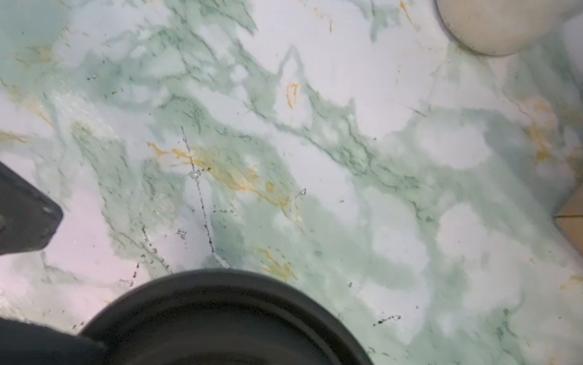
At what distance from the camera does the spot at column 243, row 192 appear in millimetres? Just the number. 206
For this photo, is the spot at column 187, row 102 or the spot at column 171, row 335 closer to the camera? spot at column 171, row 335
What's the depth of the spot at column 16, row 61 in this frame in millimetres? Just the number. 186
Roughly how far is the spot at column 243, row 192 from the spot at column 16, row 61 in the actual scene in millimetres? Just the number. 127
